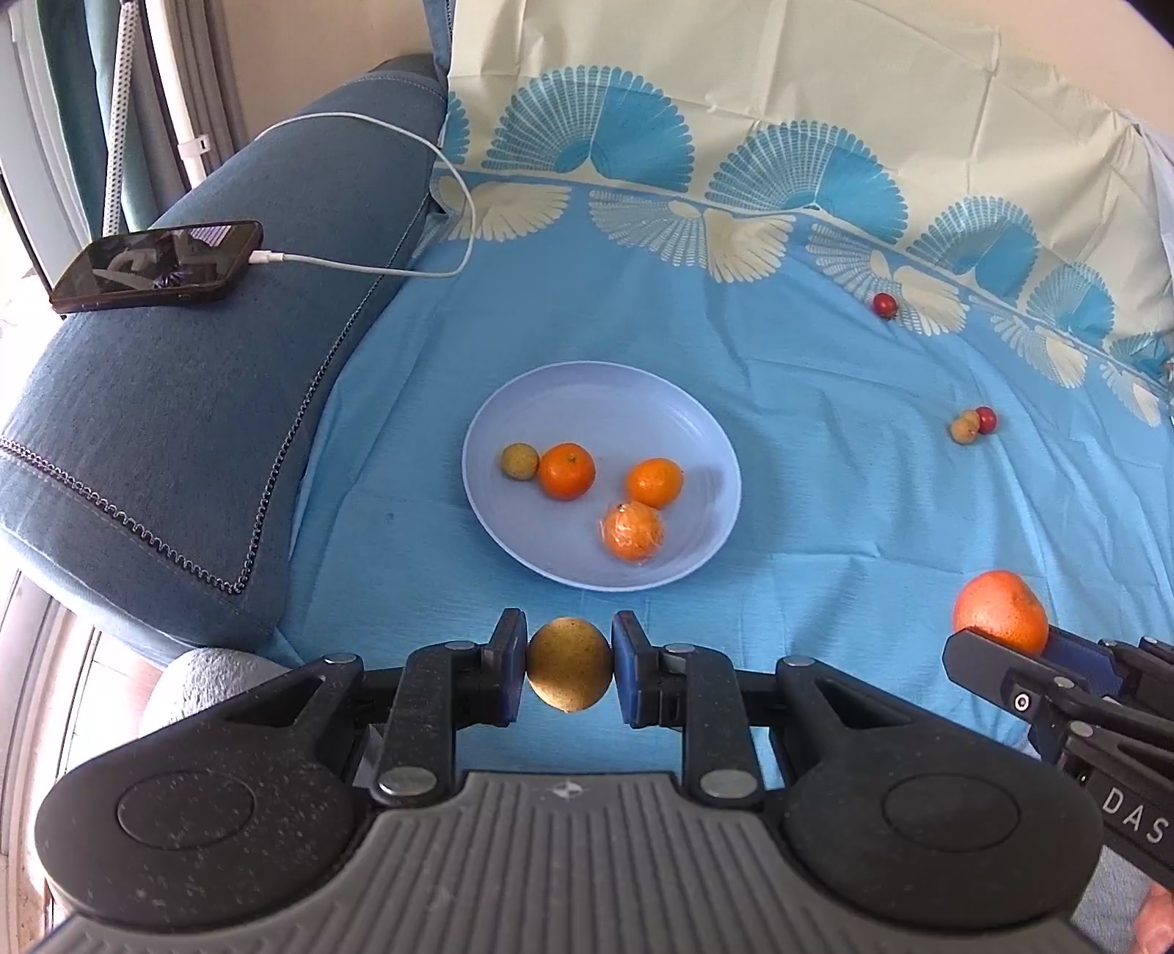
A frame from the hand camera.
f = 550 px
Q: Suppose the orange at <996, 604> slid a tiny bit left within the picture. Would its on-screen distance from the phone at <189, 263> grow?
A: no
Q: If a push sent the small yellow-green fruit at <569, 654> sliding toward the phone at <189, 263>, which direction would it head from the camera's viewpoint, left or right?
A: left
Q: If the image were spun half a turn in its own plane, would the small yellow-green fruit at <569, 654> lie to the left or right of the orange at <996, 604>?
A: right
